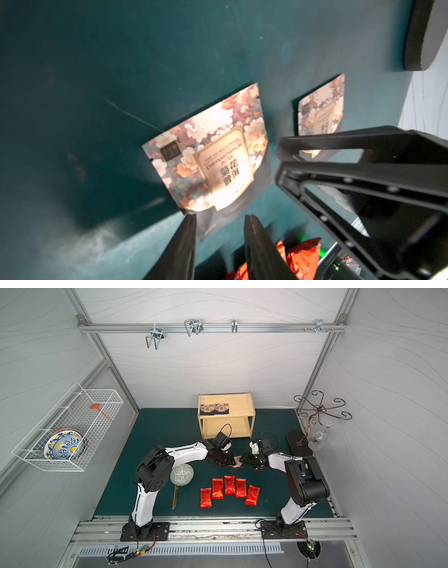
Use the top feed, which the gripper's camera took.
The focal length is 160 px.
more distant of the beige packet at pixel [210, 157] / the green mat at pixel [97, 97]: the beige packet
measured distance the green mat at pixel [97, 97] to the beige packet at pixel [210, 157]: 6.5 centimeters
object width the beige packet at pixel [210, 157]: 8.0 centimeters
